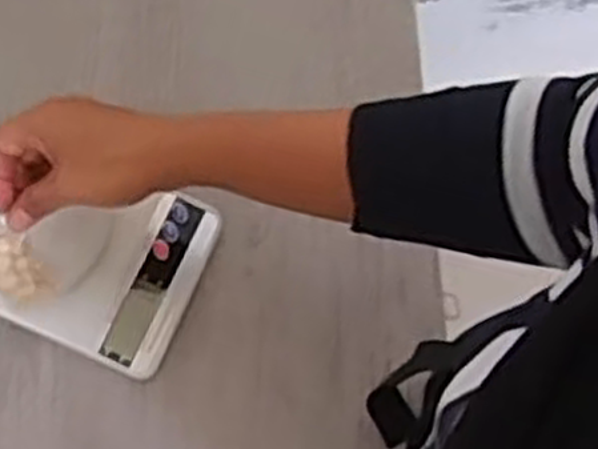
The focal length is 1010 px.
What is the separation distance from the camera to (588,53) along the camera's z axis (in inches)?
52.53

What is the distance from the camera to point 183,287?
68.5 centimetres

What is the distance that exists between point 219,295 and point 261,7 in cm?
22.7

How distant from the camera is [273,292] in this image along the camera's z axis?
69.9 centimetres

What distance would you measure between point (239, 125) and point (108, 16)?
0.25 m

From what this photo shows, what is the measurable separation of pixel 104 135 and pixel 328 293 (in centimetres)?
22.5

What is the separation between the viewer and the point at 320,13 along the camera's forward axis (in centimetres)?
77.5

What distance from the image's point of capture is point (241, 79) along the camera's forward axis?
30.24 inches

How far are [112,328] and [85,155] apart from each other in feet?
0.52

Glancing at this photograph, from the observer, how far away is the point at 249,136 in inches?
21.15

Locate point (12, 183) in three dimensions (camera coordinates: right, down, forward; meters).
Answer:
(-0.171, -0.025, 0.587)

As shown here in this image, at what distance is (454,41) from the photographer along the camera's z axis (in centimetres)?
130.8

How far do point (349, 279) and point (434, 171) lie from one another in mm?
177

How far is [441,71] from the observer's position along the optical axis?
1338 mm

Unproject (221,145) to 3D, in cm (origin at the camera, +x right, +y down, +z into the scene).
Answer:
(-4.2, -4.2, 53.9)

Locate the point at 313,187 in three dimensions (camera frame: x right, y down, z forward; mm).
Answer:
(7, -20, 553)

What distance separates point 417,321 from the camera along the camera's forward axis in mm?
706

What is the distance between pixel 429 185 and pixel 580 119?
0.09 meters
